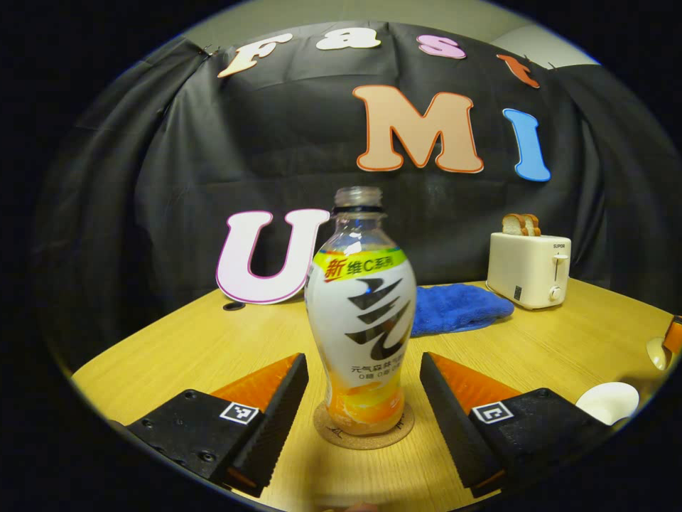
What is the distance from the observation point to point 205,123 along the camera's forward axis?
0.502m

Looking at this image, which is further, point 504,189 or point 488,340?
point 504,189

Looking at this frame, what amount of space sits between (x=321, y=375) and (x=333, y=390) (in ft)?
0.397

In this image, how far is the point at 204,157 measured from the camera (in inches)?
20.67

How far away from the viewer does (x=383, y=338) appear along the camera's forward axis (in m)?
0.099

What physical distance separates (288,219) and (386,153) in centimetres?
31.1

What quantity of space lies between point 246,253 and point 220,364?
0.351 m

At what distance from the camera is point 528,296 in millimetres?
303

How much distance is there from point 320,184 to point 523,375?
58.5cm

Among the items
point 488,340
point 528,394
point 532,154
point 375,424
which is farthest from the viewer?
point 532,154

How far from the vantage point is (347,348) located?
10.1 centimetres

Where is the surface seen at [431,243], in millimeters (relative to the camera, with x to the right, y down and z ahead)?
(235, -38, 558)

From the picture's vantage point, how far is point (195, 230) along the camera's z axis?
554 mm

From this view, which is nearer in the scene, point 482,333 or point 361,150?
point 482,333

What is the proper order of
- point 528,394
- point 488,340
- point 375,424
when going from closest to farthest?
1. point 528,394
2. point 375,424
3. point 488,340

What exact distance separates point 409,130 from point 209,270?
0.698 meters

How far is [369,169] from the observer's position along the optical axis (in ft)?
1.716

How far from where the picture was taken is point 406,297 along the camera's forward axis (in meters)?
0.103

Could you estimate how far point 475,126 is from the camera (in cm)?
48.7

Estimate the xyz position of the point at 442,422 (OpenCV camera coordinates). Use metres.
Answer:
(0.049, 0.098, 0.078)

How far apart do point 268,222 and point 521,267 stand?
1.935ft

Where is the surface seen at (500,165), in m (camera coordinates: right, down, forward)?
(0.468, -0.317, 0.508)

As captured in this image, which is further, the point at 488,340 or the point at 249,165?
the point at 249,165
